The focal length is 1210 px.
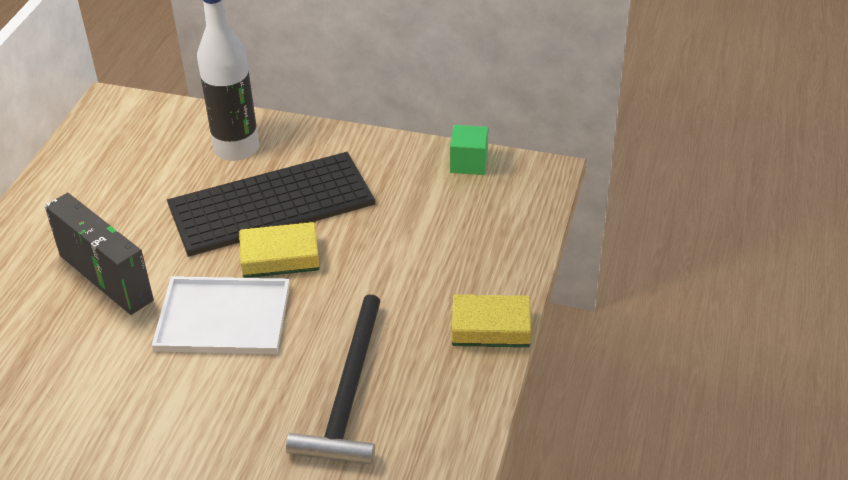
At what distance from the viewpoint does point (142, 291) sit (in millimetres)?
1723

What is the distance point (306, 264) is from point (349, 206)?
0.470 feet

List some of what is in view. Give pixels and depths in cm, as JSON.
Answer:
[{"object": "box", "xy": [100, 253], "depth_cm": 168.5}, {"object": "hammer", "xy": [343, 401], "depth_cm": 157.6}]

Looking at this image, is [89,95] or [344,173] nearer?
[344,173]

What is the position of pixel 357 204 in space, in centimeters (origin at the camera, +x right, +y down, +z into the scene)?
(-10.3, -5.5, 187.8)

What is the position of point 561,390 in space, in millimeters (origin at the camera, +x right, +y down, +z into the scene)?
(290, 317, 2545)

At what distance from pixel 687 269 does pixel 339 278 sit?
49.60 inches

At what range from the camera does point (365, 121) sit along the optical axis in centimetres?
251.5

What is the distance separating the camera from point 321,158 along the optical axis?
195.9 cm

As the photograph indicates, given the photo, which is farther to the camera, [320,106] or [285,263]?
[320,106]

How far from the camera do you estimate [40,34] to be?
1.953 meters

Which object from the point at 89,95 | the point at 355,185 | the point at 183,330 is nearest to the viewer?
the point at 183,330

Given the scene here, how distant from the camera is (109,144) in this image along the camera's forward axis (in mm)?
2018

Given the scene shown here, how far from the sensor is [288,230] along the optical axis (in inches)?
71.12

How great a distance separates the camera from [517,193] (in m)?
1.908

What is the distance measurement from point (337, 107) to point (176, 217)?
721 millimetres

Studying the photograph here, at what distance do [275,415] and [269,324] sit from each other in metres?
0.162

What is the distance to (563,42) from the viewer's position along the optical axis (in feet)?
7.396
